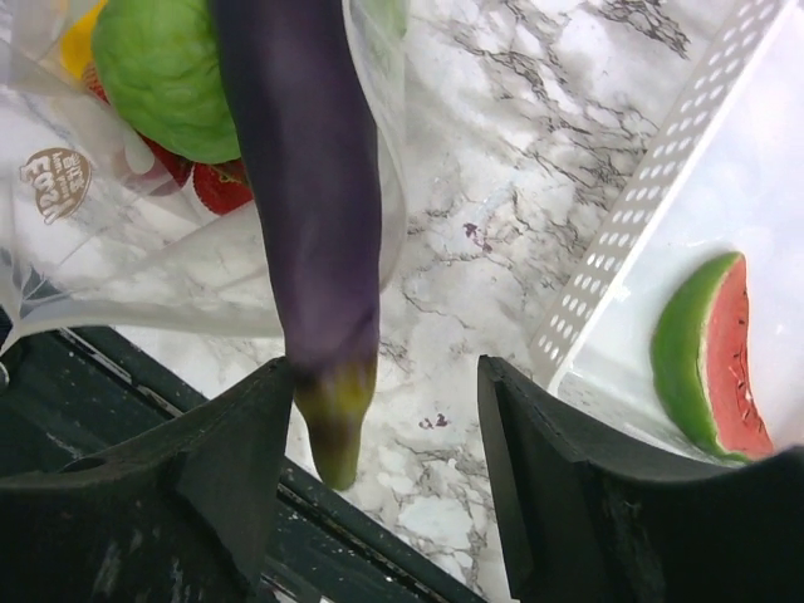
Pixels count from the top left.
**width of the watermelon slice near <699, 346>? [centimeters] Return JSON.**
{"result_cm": 6}

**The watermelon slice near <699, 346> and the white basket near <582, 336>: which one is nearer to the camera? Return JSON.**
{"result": "white basket"}

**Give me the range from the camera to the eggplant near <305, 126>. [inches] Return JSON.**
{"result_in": 6}

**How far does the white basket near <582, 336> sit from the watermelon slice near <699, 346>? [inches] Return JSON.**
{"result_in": 4}

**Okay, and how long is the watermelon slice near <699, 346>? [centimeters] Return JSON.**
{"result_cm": 12}

